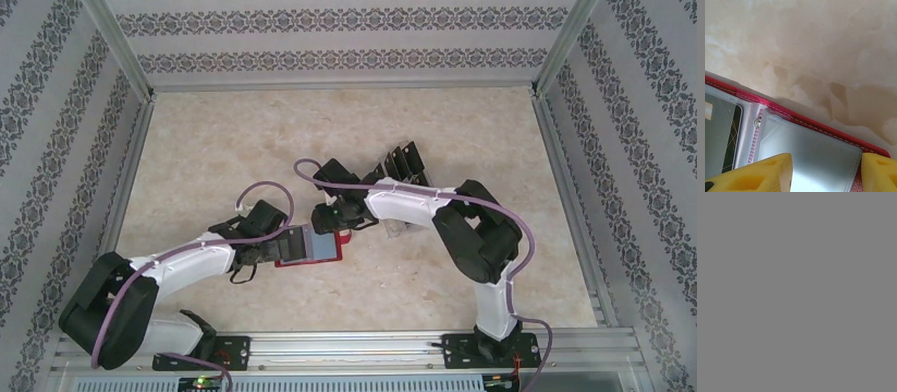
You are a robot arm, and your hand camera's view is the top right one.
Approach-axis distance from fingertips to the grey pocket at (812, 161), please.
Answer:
about 0.4 in
